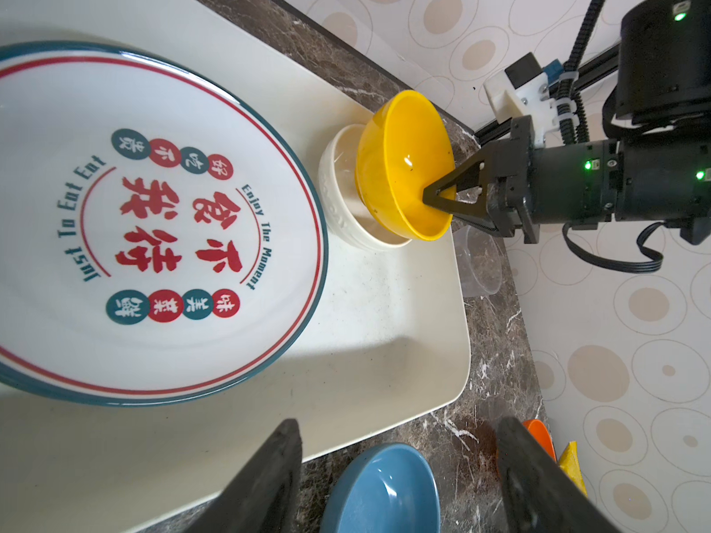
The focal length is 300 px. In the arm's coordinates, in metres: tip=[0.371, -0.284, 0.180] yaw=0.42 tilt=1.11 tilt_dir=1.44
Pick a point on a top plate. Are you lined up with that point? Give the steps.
Top plate: pixel (151, 239)
Spot straight below the gripper: (213, 422)
Gap right in the image ~ -0.062 m
Gap up in the image ~ 0.097 m
Image right, in the arm's axes = (cos(yaw), sin(yaw)) = (cos(0.42), sin(0.42)) = (0.913, 0.408)
Image up, in the arm's axes = (-sin(yaw), cos(yaw)) = (-0.408, 0.913)
Move = gap right * image right + gap up * image up = -0.062 * (0.913, 0.408) + 0.097 * (-0.408, 0.913) = (-0.096, 0.063) m
New position = tip + move = (0.371, -0.284) + (-0.096, 0.063) = (0.275, -0.221) m
Length of the move = sqrt((-0.096)**2 + 0.063**2) = 0.115 m
Lined up (within 0.02 m)? 0.115 >= 0.02, so no
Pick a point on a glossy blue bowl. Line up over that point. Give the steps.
Glossy blue bowl: pixel (382, 498)
Spot straight below the gripper: (213, 422)
Gap right in the image ~ 0.155 m
Gap up in the image ~ -0.064 m
Image right, in the arm's axes = (cos(yaw), sin(yaw)) = (cos(0.42), sin(0.42)) = (0.913, 0.408)
Image up, in the arm's axes = (-sin(yaw), cos(yaw)) = (-0.408, 0.913)
Move = gap right * image right + gap up * image up = 0.155 * (0.913, 0.408) + (-0.064) * (-0.408, 0.913) = (0.168, 0.005) m
New position = tip + move = (0.371, -0.284) + (0.168, 0.005) = (0.539, -0.279) m
Length of the move = sqrt(0.168**2 + 0.005**2) = 0.168 m
Lined up before the move (within 0.02 m)? 0.168 >= 0.02, so no
